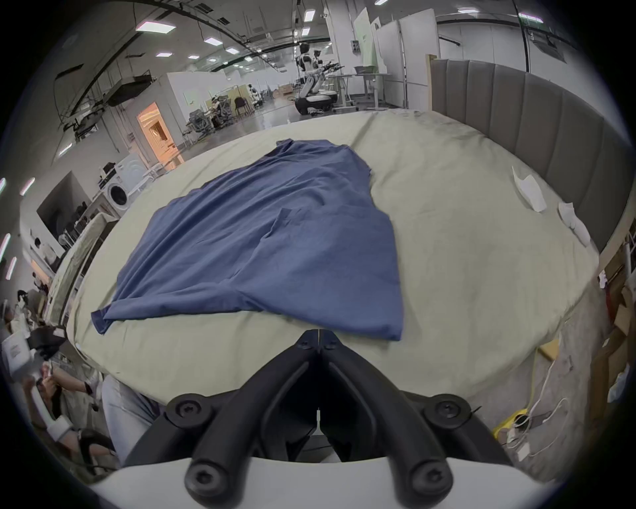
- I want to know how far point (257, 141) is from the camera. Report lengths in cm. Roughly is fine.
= 71
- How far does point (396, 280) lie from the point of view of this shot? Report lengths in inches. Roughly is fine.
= 8
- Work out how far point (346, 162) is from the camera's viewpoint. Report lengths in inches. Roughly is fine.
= 15
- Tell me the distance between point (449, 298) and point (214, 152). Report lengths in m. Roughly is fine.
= 1.11
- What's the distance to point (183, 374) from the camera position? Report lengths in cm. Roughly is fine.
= 16
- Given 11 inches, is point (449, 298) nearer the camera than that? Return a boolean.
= true
